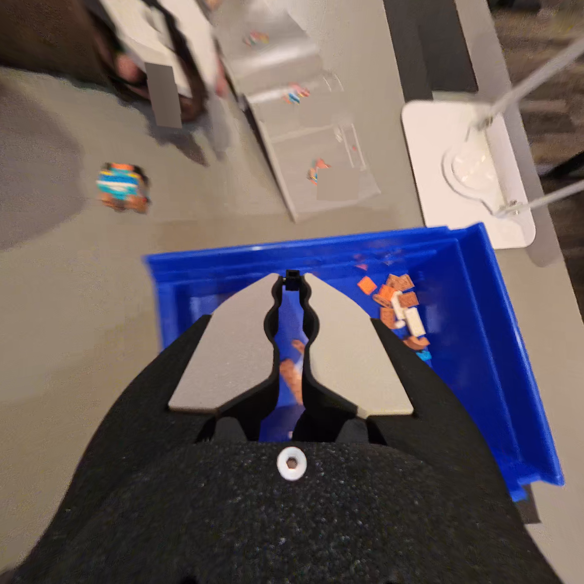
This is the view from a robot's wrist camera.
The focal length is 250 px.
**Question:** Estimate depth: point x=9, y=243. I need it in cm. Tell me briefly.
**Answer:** 25.5 cm, roughly.

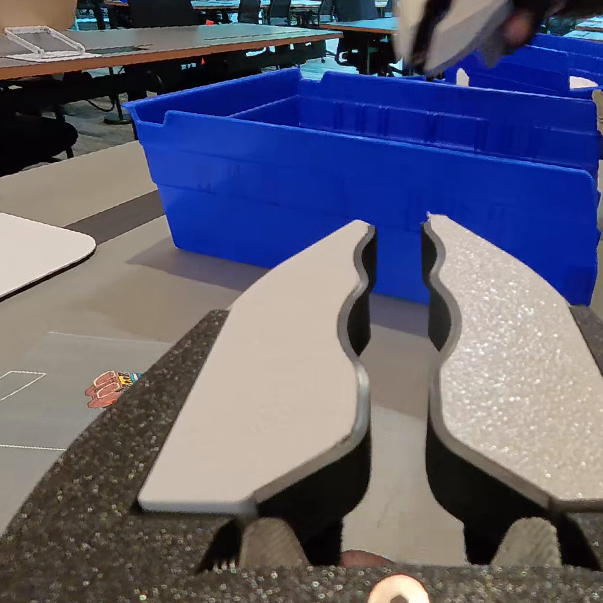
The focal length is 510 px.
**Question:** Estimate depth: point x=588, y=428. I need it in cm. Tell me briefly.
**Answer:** 6.7 cm, roughly.

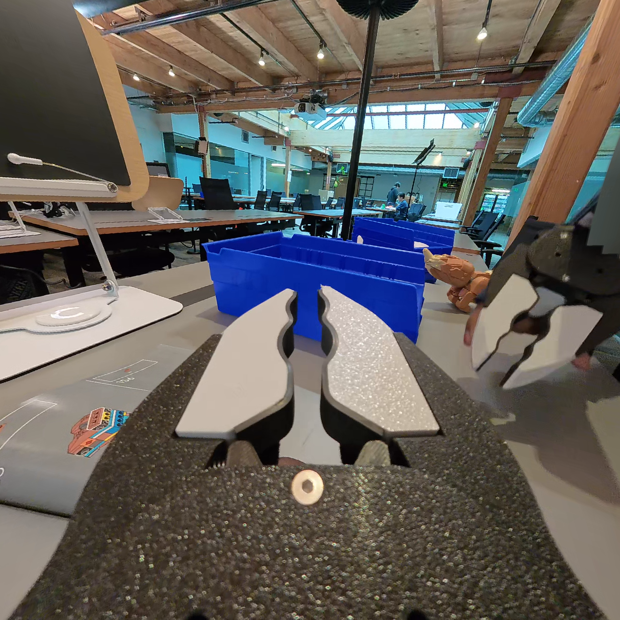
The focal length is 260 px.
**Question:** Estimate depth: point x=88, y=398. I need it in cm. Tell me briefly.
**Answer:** 18.4 cm, roughly.

